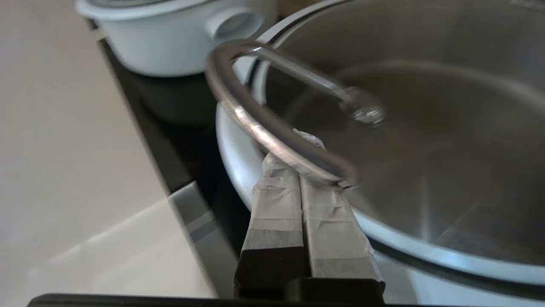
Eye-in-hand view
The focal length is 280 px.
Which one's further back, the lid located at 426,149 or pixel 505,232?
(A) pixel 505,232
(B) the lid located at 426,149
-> B
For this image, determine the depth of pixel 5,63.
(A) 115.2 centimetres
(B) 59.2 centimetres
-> B
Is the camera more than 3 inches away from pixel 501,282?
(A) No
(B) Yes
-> B
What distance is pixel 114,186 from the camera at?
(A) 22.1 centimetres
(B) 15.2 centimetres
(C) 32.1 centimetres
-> C
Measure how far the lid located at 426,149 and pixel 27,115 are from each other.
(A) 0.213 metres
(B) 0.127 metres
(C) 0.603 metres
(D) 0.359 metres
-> C
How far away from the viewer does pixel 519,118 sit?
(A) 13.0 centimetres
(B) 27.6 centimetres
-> B
